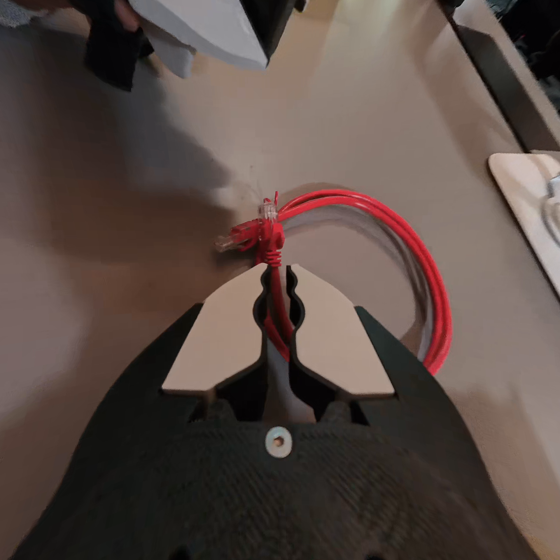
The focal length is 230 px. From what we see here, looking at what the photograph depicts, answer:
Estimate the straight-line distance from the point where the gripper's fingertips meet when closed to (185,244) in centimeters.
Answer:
6.3

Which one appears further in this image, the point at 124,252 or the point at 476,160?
the point at 476,160

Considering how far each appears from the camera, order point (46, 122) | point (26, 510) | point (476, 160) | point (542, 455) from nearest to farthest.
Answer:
point (26, 510) < point (46, 122) < point (542, 455) < point (476, 160)

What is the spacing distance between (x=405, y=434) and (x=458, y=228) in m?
0.251

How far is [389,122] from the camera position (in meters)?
0.256

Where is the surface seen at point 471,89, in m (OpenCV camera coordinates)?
(0.276, -0.274, 0.338)

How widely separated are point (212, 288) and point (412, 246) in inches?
6.55

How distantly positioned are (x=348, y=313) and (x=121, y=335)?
0.118m

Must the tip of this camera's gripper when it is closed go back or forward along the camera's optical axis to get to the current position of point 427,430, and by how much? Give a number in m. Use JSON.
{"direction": "back", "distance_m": 0.089}

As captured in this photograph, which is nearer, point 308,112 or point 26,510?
point 26,510

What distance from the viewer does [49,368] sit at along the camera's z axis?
113 millimetres

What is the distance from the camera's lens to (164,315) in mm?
135

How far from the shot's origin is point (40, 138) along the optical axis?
0.143 meters

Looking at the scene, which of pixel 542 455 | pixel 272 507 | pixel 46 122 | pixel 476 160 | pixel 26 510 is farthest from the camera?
pixel 476 160

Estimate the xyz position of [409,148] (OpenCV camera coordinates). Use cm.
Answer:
(13.9, -14.2, 25.3)

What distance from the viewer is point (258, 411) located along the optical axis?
0.134 meters

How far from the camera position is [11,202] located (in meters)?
0.129

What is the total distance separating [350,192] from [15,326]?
0.223 metres

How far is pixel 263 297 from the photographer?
0.104 meters

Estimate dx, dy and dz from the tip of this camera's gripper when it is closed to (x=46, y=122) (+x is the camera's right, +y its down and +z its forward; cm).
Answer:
(-14.6, -9.1, 0.1)

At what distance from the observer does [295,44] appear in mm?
247

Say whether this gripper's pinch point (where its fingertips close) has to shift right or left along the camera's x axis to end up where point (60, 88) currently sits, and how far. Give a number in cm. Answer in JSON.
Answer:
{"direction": "left", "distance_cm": 14.6}

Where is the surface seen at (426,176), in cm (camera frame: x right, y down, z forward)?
(15.4, -10.9, 24.7)

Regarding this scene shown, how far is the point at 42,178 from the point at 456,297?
31.1cm

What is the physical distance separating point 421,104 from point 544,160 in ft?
0.685

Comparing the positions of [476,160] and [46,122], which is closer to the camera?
[46,122]

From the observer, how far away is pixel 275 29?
0.322 ft
